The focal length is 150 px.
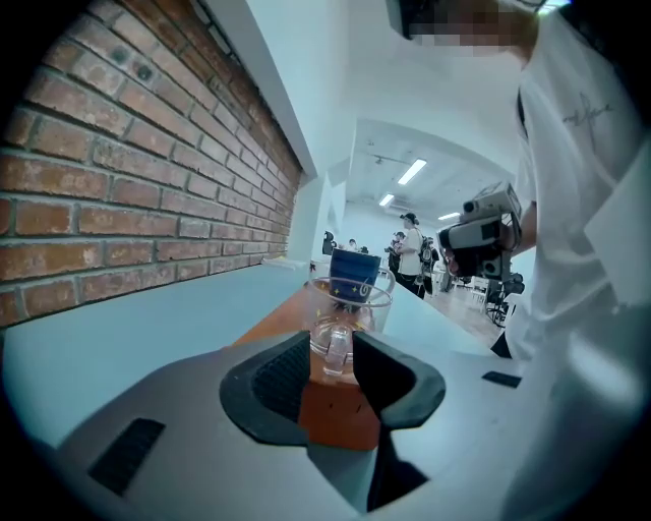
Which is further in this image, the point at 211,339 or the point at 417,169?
the point at 417,169

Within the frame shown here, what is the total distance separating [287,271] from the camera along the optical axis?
722 mm

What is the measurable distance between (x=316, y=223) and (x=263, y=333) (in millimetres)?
1013

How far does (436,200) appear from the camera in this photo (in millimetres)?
3971

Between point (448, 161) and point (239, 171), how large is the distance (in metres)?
3.607

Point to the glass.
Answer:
(348, 306)

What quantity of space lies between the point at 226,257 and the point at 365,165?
3.817 metres

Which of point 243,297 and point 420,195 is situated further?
point 420,195

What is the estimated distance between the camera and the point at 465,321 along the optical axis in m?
2.258

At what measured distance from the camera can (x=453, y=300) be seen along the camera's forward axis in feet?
10.825

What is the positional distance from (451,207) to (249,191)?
5582 millimetres

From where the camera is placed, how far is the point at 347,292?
0.205m

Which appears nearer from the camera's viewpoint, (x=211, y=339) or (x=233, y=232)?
(x=211, y=339)

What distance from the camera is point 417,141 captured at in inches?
48.72

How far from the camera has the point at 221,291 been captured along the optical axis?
346 mm

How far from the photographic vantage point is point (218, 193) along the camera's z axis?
0.395m

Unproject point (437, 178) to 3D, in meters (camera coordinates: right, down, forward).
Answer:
(2.588, -1.921, 2.951)

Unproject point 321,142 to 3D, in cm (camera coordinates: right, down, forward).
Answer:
(-4.5, -78.3, 88.8)
